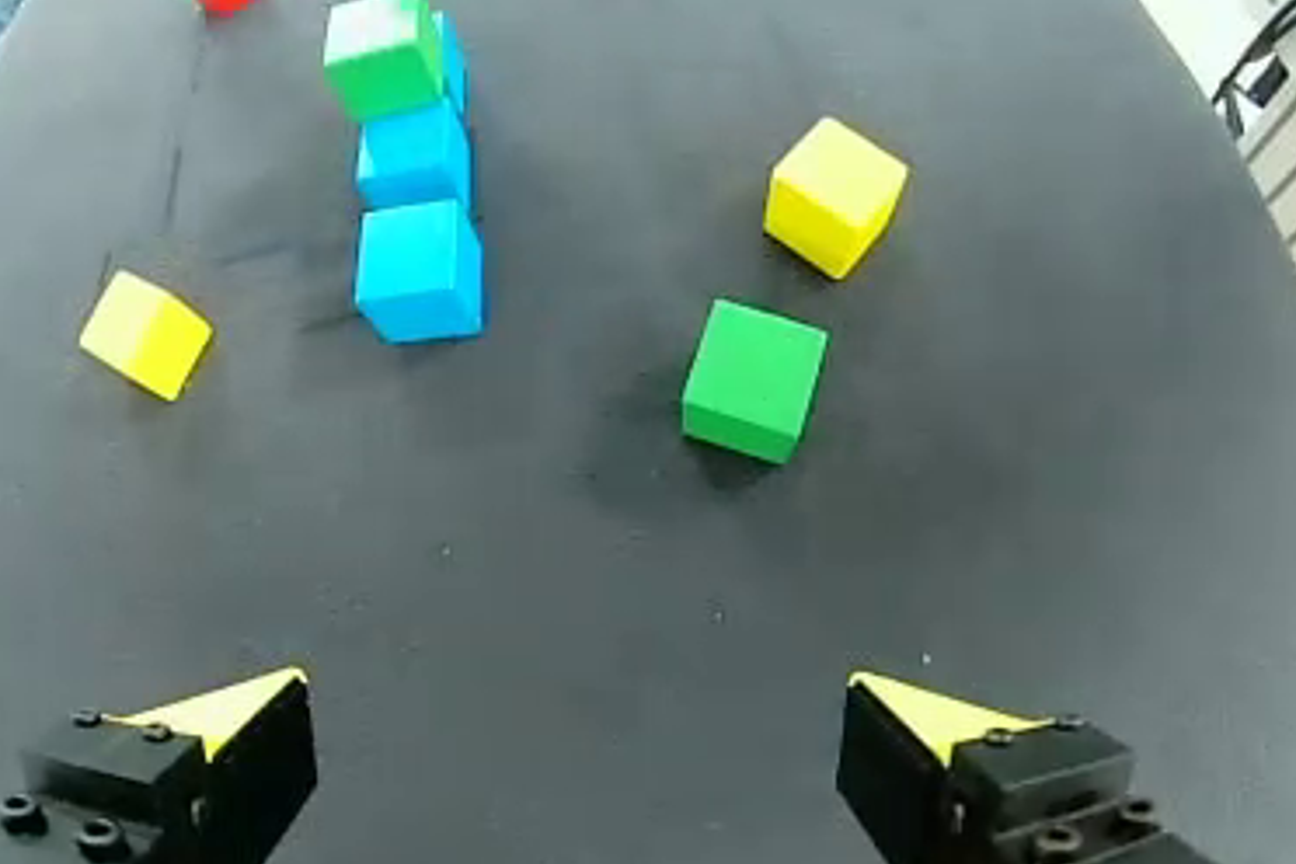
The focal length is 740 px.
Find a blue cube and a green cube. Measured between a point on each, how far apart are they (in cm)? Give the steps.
Blue cube: at (419, 270), depth: about 19.8 cm
Green cube: at (754, 381), depth: about 17.5 cm
Difference across the image: about 9.2 cm
Depth difference = 19.8 - 17.5 = 2.3 cm
Straight-line distance = sqrt(difference across the image^2 + depth difference^2) = sqrt(9.2^2 + 2.3^2) = 9.5 cm
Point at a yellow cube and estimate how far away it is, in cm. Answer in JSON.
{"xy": [837, 189], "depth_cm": 18.8}
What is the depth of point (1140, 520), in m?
0.174
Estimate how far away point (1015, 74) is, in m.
0.230
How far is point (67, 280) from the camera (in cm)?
26.0
